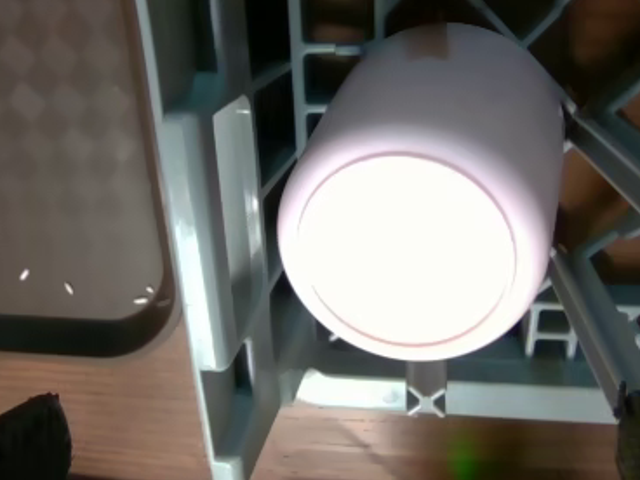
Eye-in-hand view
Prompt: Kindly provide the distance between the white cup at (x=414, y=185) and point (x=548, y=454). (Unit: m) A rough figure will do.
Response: 0.21

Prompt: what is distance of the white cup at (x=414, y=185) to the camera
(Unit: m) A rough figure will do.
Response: 0.11

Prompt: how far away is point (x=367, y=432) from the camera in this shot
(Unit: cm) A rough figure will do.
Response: 28

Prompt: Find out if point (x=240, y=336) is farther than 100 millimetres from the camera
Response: yes

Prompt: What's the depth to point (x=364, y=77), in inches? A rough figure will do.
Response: 6

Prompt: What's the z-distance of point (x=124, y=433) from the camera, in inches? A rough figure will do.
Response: 12

